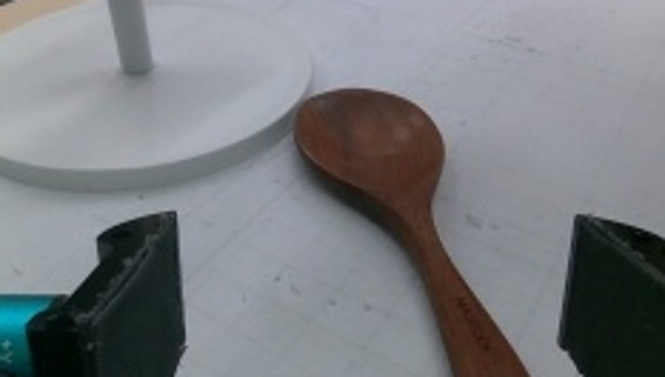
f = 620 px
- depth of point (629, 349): 88 millimetres
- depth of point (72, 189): 294 millimetres
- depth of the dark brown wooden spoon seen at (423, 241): 256 millimetres
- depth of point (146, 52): 361 millimetres
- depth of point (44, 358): 70 millimetres
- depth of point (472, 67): 406 millimetres
